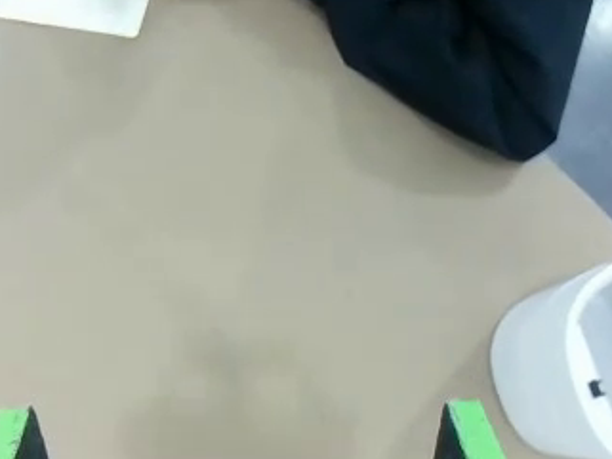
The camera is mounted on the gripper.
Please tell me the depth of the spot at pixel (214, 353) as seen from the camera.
19.8 in.
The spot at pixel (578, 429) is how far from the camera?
16.2 in.
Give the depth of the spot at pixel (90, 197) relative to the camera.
20.6 in.
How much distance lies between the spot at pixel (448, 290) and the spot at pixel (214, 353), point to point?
7.3 in.
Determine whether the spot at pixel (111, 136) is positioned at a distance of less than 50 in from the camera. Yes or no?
Yes.
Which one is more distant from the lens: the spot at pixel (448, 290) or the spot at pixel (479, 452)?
The spot at pixel (448, 290).
